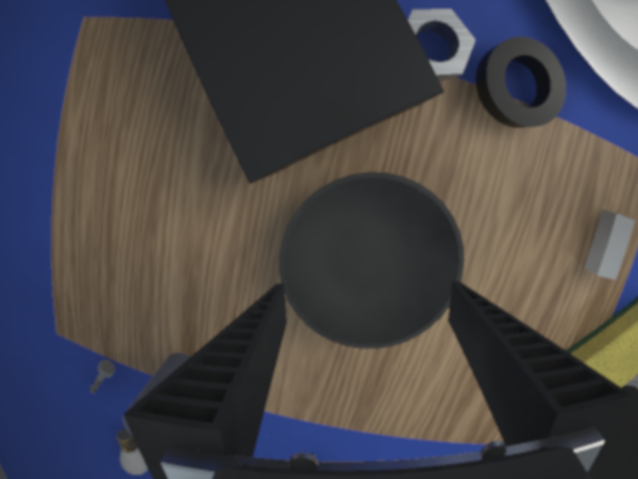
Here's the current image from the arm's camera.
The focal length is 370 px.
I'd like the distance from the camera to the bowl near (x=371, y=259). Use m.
0.220 m
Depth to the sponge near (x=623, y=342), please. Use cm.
20.0 cm
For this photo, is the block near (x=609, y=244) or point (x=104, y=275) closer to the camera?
The block near (x=609, y=244)
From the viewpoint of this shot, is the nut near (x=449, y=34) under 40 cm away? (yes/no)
Yes
